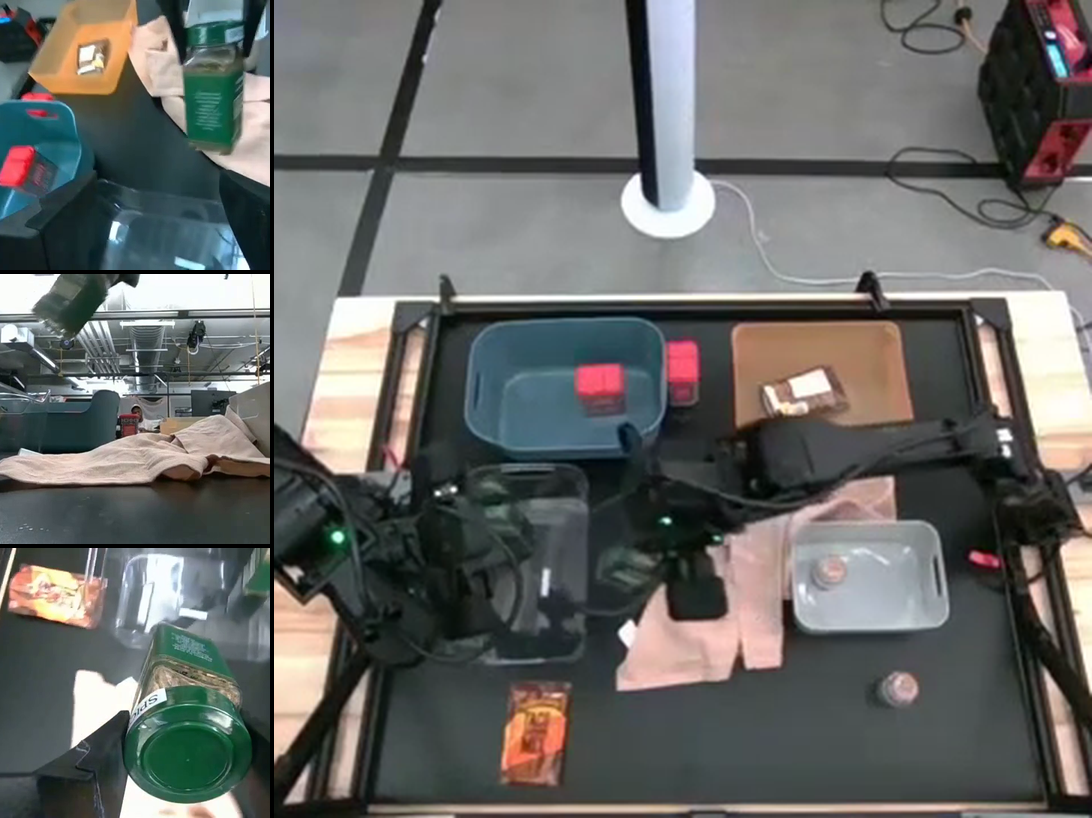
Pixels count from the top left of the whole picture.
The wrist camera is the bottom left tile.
**What's the end-to-end length of the flat orange-red packet at (x=57, y=595)?
[1] 5.0 inches [2] 2.5 inches**
[1]

**So how far away from us is the green lid at (x=187, y=726) in this picture?
[1] 1.7 inches [2] 3.0 inches**
[2]

